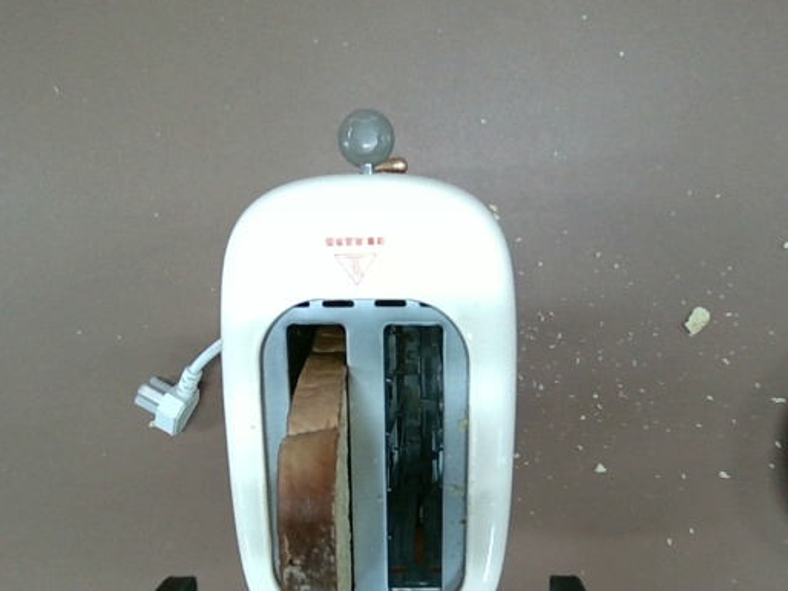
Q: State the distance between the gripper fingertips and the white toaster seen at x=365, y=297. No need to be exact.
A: 122 mm
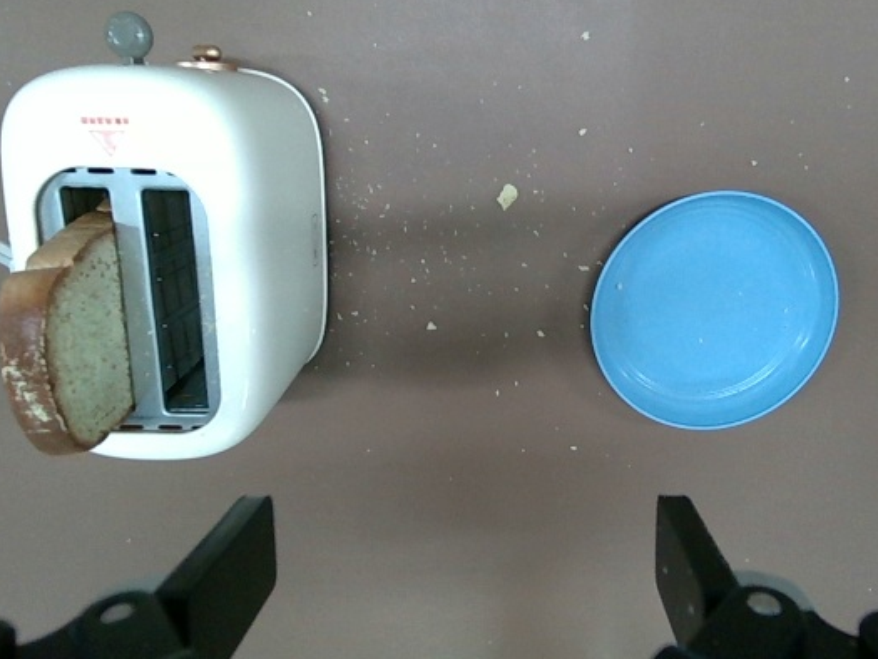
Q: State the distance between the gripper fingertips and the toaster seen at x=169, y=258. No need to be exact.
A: 286 mm
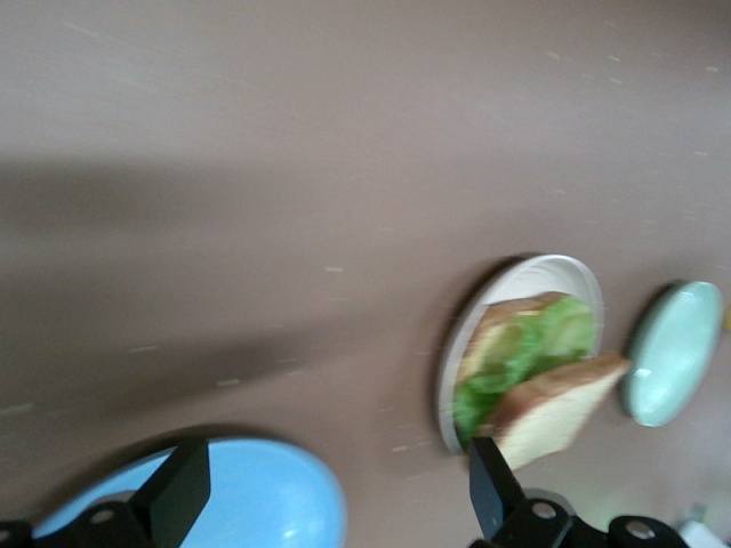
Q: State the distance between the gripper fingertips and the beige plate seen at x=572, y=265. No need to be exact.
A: 308 mm
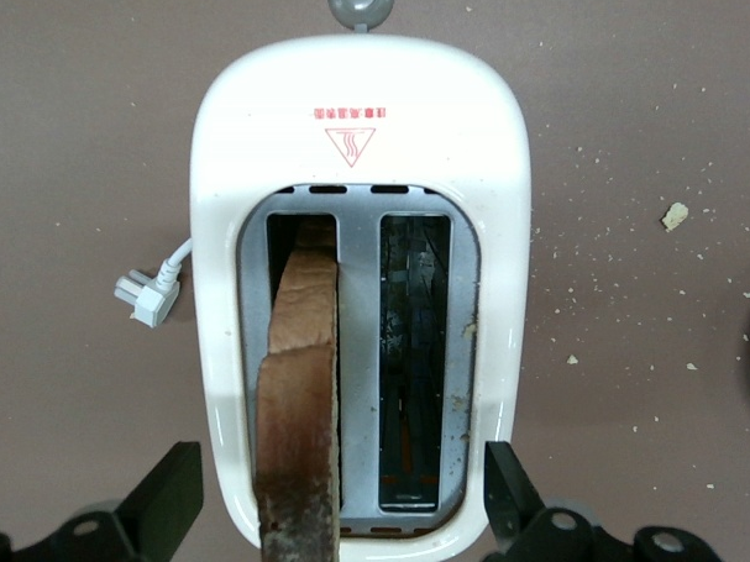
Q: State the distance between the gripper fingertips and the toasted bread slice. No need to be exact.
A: 52 mm
